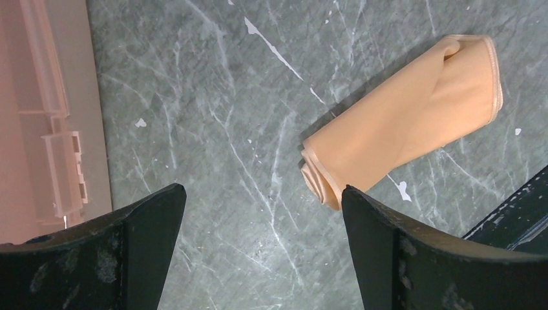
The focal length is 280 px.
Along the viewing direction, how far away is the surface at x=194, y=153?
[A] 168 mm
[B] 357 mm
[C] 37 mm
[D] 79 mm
B
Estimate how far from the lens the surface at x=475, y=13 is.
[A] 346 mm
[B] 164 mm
A
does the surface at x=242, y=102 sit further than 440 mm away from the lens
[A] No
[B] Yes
A
